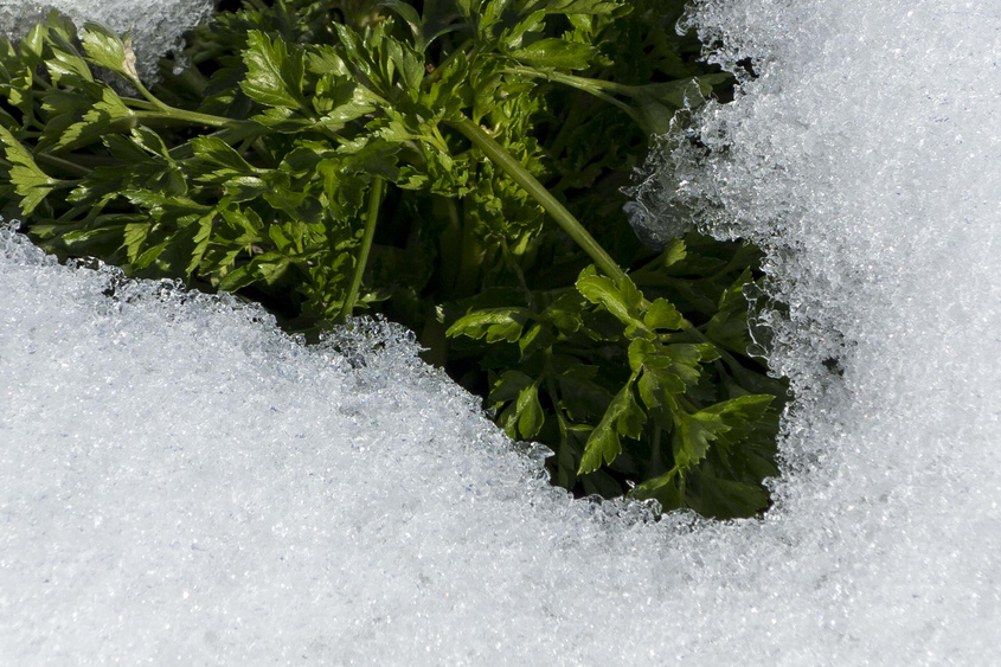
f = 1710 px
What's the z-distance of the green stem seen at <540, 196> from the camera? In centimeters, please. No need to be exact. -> About 50 cm
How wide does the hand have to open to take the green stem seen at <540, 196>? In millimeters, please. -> About 4 mm
